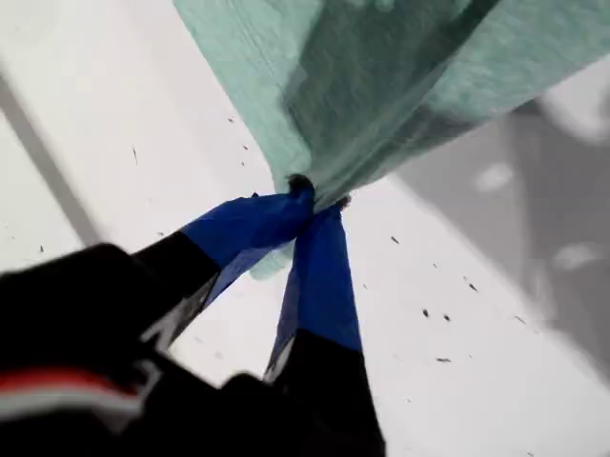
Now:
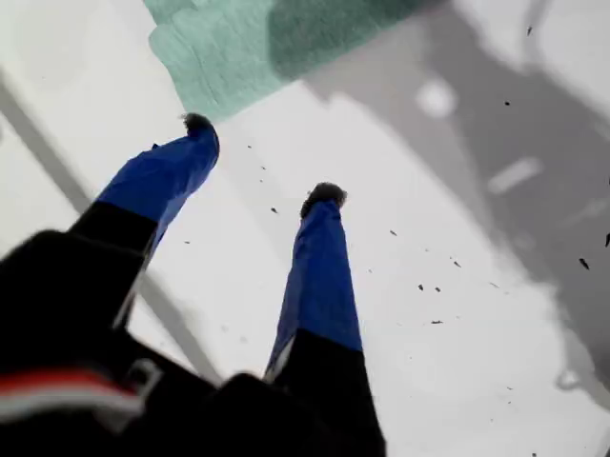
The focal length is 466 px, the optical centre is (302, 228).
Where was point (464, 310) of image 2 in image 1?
[478, 348]
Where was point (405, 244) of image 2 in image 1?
[410, 258]
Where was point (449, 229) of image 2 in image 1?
[466, 244]
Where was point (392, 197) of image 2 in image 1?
[397, 198]
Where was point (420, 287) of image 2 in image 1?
[425, 312]
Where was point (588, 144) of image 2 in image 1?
out of view
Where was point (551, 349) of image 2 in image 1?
[585, 408]
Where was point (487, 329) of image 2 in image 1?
[506, 374]
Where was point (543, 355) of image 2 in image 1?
[575, 414]
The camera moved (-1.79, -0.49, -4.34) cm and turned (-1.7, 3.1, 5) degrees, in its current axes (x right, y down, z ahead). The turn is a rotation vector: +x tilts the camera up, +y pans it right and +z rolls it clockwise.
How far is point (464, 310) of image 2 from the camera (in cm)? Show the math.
Match in image 1: (478, 348)
Lens distortion: small
Without the rotation = (478, 348) rotated by (1.7, -3.1, -5) degrees = (458, 317)
Parallax in y = 317 - 310 = 7 px, too small to triangulate
Depth by eye: about 25.2 cm
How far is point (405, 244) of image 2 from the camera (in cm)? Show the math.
Match in image 1: (410, 258)
Lens distortion: small
Without the rotation = (410, 258) rotated by (1.7, -3.1, -5) degrees = (385, 236)
Parallax in x = 385 - 405 = -20 px
Pixels from centre = 385 - 302 = 83 px
Depth = (focal length * move right - pixels from centre * move ahead) / parallax = (466 * (-1.79) - 83 * (-4.34)) / (-20) = (-834.14 - (-360.22)) / (-20) = -473.92 / (-20) = 23.7 cm
